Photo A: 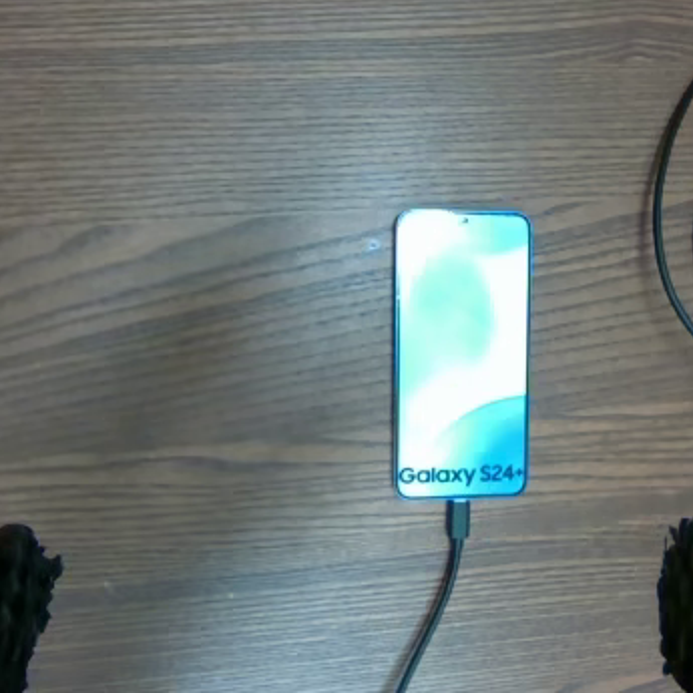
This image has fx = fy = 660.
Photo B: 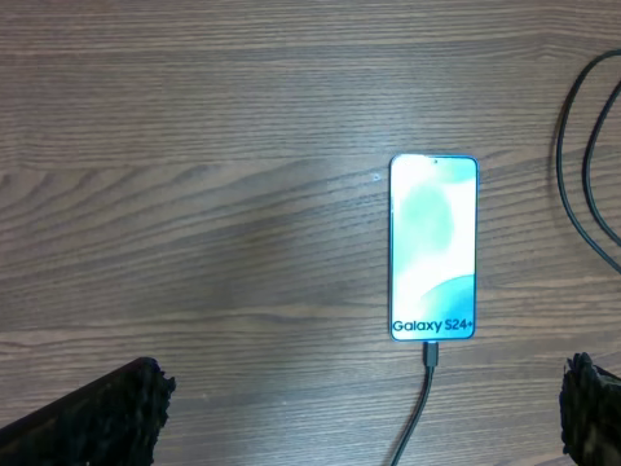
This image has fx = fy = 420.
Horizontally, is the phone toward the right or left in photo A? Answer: right
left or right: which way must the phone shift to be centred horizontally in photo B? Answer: left
